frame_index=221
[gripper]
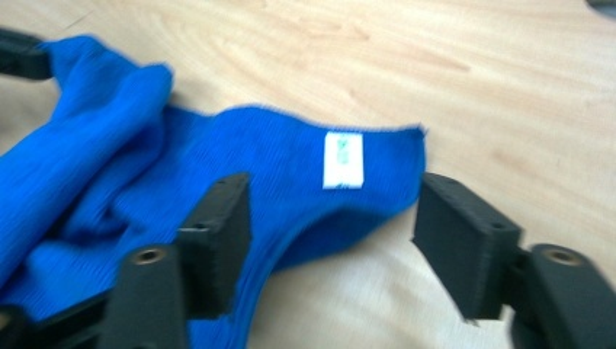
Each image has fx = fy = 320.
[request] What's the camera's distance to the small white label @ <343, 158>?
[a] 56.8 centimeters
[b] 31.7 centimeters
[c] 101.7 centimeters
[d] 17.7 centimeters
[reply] d
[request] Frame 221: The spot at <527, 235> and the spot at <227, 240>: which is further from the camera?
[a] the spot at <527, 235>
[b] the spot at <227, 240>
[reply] a
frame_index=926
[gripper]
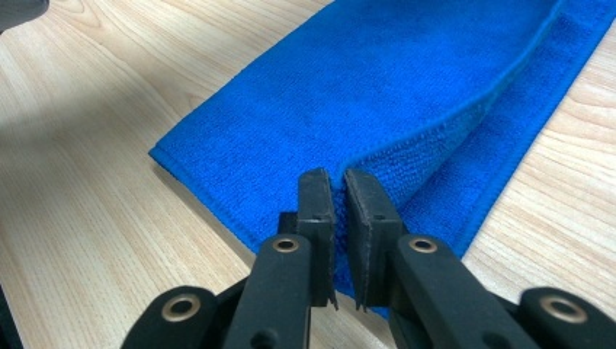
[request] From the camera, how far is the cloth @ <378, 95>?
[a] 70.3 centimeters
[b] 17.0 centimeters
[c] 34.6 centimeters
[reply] b
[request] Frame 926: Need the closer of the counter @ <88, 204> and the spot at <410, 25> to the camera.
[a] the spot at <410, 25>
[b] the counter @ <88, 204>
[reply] b
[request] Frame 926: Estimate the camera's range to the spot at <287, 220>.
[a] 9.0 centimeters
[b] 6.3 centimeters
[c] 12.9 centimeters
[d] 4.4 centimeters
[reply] a
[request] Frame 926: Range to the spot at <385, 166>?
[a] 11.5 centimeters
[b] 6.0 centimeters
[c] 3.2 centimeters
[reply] a
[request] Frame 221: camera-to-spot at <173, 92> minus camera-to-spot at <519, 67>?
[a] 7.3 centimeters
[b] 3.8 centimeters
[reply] b
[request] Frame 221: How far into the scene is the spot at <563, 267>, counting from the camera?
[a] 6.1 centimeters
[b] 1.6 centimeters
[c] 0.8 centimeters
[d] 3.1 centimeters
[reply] a
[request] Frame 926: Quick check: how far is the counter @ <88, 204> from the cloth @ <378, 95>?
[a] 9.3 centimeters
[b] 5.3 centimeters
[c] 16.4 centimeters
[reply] c
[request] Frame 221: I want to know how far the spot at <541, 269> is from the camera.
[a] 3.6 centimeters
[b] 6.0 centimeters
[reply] b
